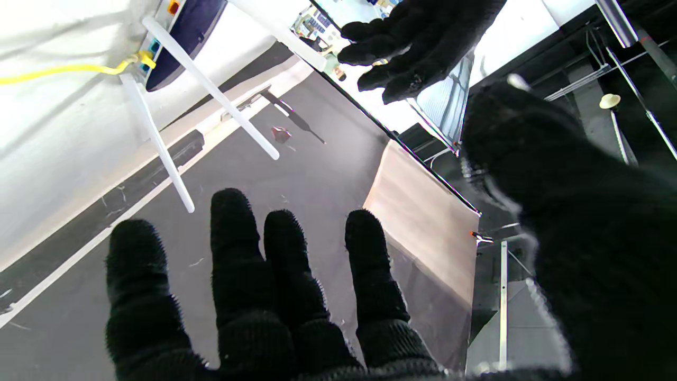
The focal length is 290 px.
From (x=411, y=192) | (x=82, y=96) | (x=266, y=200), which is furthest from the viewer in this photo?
(x=411, y=192)

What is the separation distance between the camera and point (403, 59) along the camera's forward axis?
0.904 feet

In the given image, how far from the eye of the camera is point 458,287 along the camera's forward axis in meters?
1.055

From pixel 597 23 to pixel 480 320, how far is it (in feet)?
12.785

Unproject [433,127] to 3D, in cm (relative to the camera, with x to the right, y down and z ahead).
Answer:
(62.4, -40.6, 181.8)

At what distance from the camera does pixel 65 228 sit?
19.61 inches

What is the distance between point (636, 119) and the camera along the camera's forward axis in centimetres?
289.5

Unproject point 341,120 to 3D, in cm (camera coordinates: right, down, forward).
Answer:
(2.7, -26.8, 109.5)

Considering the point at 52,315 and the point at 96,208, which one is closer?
the point at 52,315

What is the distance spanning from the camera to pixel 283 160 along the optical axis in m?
0.842

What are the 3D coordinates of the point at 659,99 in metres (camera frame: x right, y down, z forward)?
(3.236, -0.916, 2.802)

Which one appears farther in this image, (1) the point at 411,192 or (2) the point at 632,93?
(2) the point at 632,93

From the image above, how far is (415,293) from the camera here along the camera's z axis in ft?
3.010

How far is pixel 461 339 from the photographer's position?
3.100 feet

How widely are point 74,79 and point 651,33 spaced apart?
4.887 metres

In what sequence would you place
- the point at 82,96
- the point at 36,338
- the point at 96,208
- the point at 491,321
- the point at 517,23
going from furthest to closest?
the point at 517,23, the point at 491,321, the point at 96,208, the point at 36,338, the point at 82,96

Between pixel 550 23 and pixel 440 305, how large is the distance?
4.401m

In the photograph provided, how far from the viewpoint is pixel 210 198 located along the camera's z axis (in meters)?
0.666

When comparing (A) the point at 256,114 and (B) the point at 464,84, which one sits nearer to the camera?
(A) the point at 256,114

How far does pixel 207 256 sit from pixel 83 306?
8.23 inches

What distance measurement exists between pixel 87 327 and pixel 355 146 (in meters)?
0.865

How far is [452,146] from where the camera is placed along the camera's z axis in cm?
185.2

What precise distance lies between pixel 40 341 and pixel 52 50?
0.450 m
